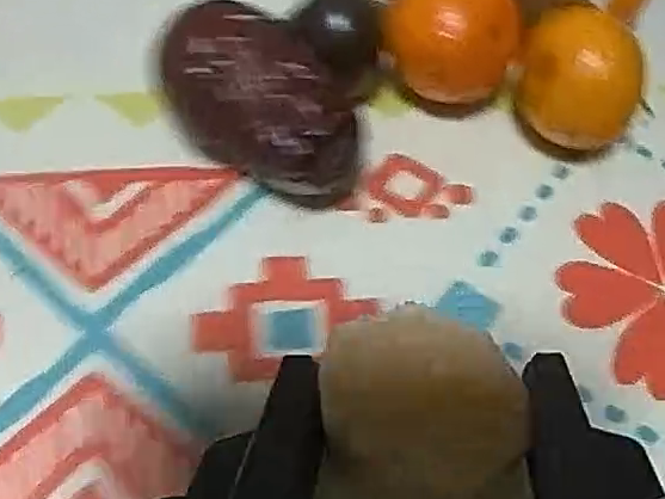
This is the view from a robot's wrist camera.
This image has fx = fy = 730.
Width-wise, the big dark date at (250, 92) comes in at 30 mm.
